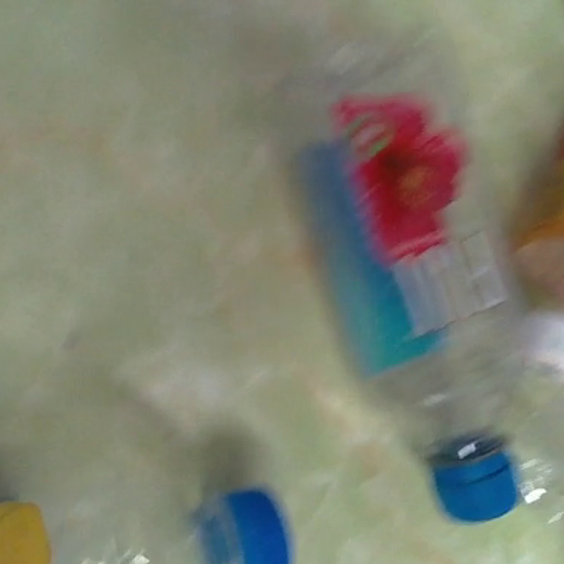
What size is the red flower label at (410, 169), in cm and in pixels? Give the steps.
Real size ≈ 4.8 cm
Edges: (389, 96), (433, 247)
Apparent size = √((433 − 389)² + (247 − 96)²) = 157 px
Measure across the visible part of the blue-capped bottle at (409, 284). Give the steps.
Real size ≈ 6.5 cm
Edges: (333, 306), (506, 257)
Apparent size = √((506 − 333)² + (306 − 257)²) = 180 px
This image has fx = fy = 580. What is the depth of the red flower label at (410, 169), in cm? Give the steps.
Depth = focal length × real size ÷ apparent size = 580 × 4.8 ÷ 157 = 17.7 cm
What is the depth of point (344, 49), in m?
0.230
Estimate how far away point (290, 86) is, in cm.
22.0
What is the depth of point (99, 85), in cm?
19.2
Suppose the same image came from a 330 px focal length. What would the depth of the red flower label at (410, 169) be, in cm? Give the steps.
Depth = focal length × real size ÷ apparent size = 330 × 4.8 ÷ 157 = 10.1 cm
